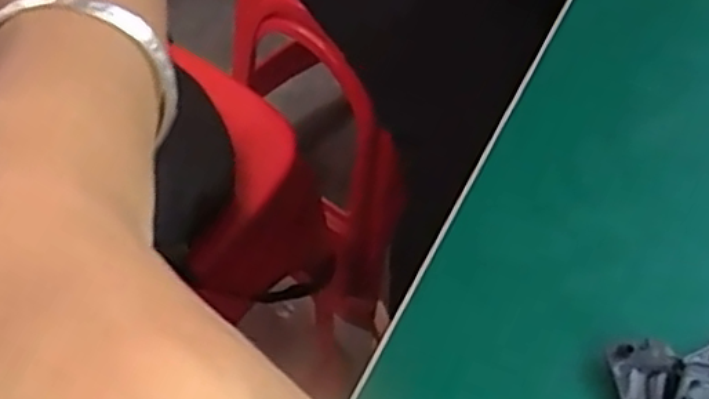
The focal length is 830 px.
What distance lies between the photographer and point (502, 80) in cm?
50.7

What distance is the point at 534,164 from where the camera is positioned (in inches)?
11.54

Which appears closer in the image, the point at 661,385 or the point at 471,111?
the point at 661,385

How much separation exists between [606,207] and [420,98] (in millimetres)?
303

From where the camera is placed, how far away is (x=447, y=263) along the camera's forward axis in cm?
26.5

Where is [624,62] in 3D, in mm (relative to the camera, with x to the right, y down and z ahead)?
(104, -53, 331)

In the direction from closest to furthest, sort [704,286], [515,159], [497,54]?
[704,286] < [515,159] < [497,54]

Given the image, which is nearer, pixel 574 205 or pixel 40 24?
pixel 40 24

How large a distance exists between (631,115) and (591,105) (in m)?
0.015

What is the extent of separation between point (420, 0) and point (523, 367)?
0.338 meters

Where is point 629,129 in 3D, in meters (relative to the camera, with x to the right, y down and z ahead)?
(0.099, -0.025, 0.310)

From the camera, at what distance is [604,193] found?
0.937ft

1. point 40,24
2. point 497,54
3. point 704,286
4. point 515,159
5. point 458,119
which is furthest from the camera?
point 458,119

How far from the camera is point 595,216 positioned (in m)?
0.279

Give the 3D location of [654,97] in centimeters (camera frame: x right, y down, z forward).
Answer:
(11.2, -3.8, 32.2)

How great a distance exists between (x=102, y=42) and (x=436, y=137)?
37.9cm

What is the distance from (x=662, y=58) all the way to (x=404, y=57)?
23.3 cm

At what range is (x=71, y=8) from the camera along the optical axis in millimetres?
226

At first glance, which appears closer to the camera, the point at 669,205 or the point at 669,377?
the point at 669,377

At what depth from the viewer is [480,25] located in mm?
511

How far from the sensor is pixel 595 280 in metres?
0.261

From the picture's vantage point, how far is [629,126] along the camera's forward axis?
0.312 m
